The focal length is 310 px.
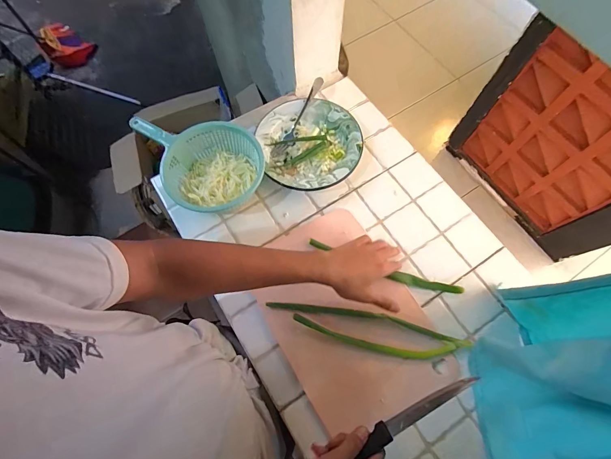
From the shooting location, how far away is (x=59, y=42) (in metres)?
1.849

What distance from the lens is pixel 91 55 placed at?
1944mm

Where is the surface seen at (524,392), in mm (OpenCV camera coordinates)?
(298, 221, 425)

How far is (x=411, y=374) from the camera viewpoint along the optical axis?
51.2 centimetres

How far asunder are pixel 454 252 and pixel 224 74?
102.6 centimetres

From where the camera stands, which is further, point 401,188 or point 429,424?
point 401,188

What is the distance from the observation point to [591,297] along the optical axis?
0.366 meters

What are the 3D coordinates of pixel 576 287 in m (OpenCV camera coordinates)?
(0.309, 0.066, 0.356)

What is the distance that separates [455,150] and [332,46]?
125.0 cm

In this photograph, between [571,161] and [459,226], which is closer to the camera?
[459,226]

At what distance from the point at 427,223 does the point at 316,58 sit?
0.432 meters

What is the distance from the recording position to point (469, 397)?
0.499 m

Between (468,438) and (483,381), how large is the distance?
86mm

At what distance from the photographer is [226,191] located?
0.572 meters

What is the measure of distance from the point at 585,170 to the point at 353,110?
1.060 meters

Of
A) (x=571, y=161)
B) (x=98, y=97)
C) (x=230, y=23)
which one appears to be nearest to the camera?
(x=230, y=23)

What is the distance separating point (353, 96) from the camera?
0.727 metres

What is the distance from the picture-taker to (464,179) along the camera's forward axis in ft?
5.572

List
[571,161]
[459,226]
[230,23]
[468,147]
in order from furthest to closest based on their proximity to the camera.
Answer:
[468,147]
[571,161]
[230,23]
[459,226]

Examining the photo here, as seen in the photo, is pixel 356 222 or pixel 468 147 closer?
pixel 356 222

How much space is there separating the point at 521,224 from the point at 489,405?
139.6 cm

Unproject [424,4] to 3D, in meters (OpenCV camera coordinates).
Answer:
(0.850, -1.600, 2.224)

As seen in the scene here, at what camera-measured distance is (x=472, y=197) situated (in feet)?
5.509
